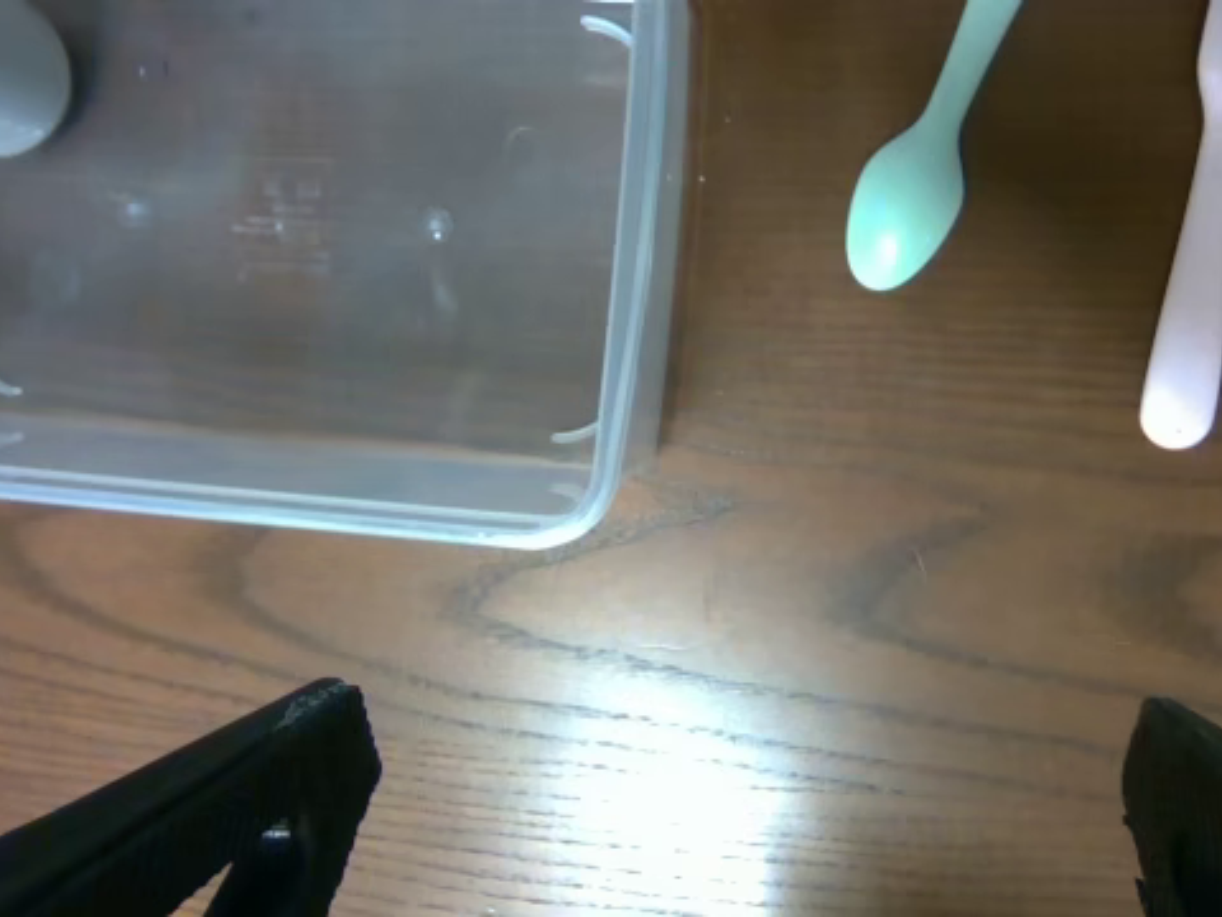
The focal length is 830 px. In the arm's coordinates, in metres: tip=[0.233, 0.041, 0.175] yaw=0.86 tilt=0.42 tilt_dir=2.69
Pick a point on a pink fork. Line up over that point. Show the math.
Pink fork: pixel (1195, 255)
Where the gripper would land: (802, 545)
Gap right in the image ≈ 0.123 m
Gap up in the image ≈ 0.094 m
Image right, in the arm's axes = (cos(yaw), sin(yaw)) = (cos(0.86), sin(0.86)) = (0.652, 0.758)
Image up, in the arm's axes = (-sin(yaw), cos(yaw)) = (-0.758, 0.652)
Move = gap right · image right + gap up · image up = 0.123 · (0.652, 0.758) + 0.094 · (-0.758, 0.652) = (0.009, 0.155) m
New position = tip + move = (0.233, 0.041) + (0.009, 0.155) = (0.242, 0.196) m
Length of the move = √(0.009² + 0.155²) = 0.155 m
Already lined up (within 0.02 m)? 0.155 ≥ 0.02, so no
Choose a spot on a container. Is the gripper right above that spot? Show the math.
Container: pixel (311, 255)
Where the gripper would land: (802, 545)
Gap right in the image ≈ -0.178 m
Gap up in the image ≈ 0.100 m
Image right, in the arm's axes = (cos(yaw), sin(yaw)) = (cos(0.86), sin(0.86)) = (0.652, 0.758)
Image up, in the arm's axes = (-sin(yaw), cos(yaw)) = (-0.758, 0.652)
Move = gap right · image right + gap up · image up = -0.178 · (0.652, 0.758) + 0.100 · (-0.758, 0.652) = (-0.192, -0.070) m
New position = tip + move = (0.233, 0.041) + (-0.192, -0.070) = (0.041, -0.029) m
Length of the move = √((-0.192)² + (-0.070)²) = 0.204 m
Lined up (within 0.02 m)? 0.204 ≥ 0.02, so no
